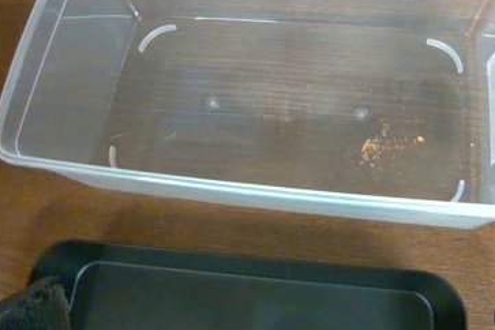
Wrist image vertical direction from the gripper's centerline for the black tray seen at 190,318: Down
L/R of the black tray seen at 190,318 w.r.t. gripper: Left
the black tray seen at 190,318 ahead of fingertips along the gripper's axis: 6 inches
